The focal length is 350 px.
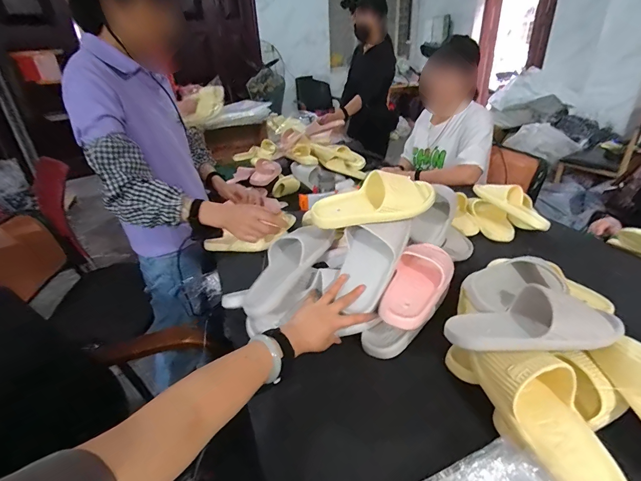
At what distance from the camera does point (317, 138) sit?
6.225ft

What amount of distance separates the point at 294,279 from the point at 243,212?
0.184m

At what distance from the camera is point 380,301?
63.3 cm

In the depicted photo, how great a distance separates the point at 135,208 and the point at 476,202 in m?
0.958

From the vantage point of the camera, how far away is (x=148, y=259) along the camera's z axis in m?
0.963

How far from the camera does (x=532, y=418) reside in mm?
472

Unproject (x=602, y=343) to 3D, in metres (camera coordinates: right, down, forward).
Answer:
(0.411, 0.149, 0.506)

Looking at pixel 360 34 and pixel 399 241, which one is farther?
pixel 360 34

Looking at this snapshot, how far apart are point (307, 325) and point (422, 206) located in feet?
1.012

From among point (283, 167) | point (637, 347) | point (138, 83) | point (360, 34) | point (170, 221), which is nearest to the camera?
point (637, 347)

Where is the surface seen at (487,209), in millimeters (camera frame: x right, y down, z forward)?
(521, -98, 1085)

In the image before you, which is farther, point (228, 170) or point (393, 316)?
point (228, 170)

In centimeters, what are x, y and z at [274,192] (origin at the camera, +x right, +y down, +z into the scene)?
(-20.3, -21.4, 154.0)

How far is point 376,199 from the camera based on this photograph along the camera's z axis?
0.644 metres

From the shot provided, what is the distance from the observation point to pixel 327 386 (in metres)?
0.607

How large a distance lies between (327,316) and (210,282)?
395 millimetres

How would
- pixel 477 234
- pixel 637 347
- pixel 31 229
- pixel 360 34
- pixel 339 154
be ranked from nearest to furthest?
pixel 637 347, pixel 477 234, pixel 339 154, pixel 360 34, pixel 31 229

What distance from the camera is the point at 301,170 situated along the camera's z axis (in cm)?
159.2

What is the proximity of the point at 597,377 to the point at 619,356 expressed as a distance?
4.4 cm

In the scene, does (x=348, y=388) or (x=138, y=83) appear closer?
(x=348, y=388)

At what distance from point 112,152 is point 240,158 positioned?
1.399 metres

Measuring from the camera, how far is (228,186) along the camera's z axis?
3.655ft

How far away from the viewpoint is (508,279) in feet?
2.106
